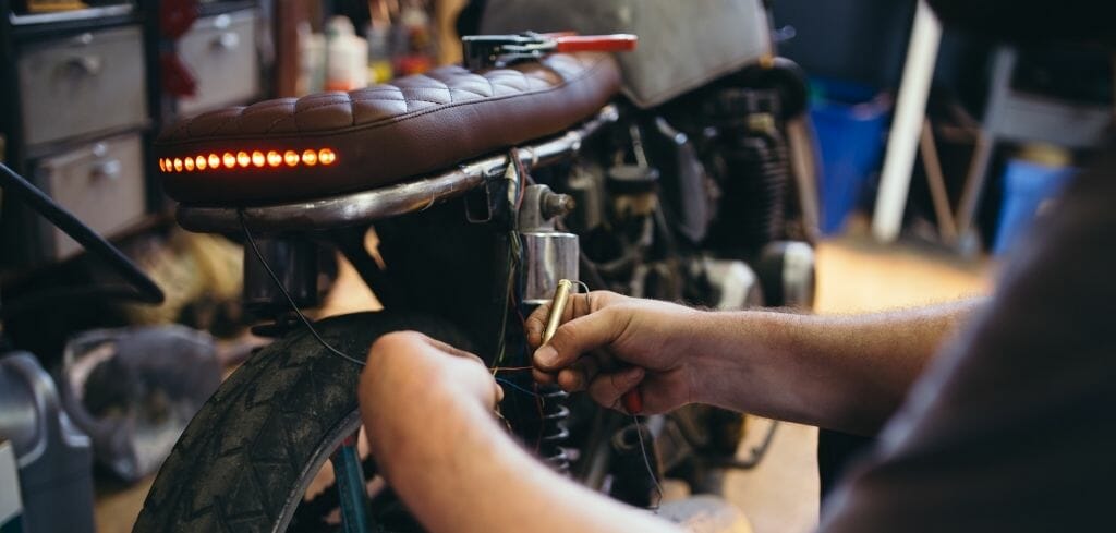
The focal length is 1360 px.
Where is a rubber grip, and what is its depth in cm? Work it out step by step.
Position in the image: (596, 43)
Opposite edges: (555, 45), (639, 39)
Span in the image = √((639 − 555)² + (45 − 39)²) = 84 px
Physical span ≈ 10.4 cm
Distance from the camera = focal length × physical span / span in the image = 1360 × 10.4 / 84 = 168.4 cm
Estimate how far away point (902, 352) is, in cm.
135.7
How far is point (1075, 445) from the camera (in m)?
0.867
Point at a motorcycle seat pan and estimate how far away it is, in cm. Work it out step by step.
Position in the image: (376, 131)
Opposite edges: (161, 174), (617, 84)
Span in the image = √((617 − 161)² + (174 − 84)²) = 465 px
Physical span ≈ 44.7 cm
Distance from the camera = focal length × physical span / span in the image = 1360 × 44.7 / 465 = 130.7 cm
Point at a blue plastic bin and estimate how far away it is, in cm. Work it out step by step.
Position in the image: (846, 144)
Opposite edges: (837, 232), (850, 83)
Span in the image = √((850 − 837)² + (232 − 83)²) = 150 px
Physical span ≈ 43.9 cm
Distance from the camera = focal length × physical span / span in the image = 1360 × 43.9 / 150 = 398.0 cm
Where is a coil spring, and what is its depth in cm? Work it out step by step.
Position in the image: (554, 427)
Opposite edges: (552, 385), (556, 470)
Span in the image = √((556 − 552)² + (470 − 385)²) = 85 px
Physical span ≈ 9.5 cm
Distance from the camera = focal length × physical span / span in the image = 1360 × 9.5 / 85 = 152.0 cm
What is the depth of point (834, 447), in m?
1.437
